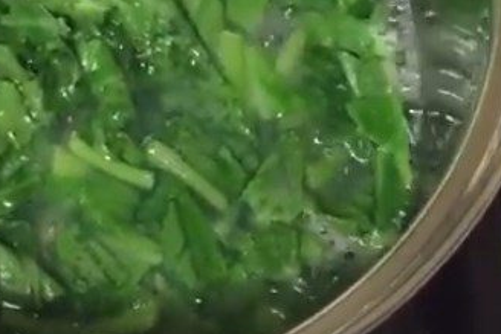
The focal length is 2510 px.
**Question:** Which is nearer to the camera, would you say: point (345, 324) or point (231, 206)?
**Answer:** point (345, 324)

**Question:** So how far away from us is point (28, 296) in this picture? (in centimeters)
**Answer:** 62 cm

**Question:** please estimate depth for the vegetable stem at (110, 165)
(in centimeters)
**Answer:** 63 cm

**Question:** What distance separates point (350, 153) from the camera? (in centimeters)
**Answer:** 64 cm

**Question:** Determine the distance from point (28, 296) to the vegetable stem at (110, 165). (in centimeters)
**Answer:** 4 cm

